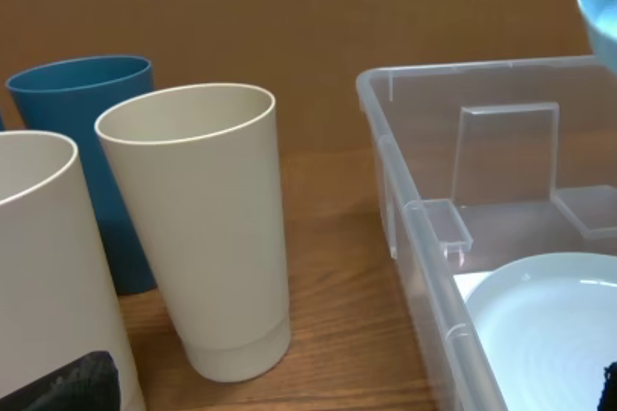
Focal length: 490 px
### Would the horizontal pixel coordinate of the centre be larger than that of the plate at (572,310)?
no

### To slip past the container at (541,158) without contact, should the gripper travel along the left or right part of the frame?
left

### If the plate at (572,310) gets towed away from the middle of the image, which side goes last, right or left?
left

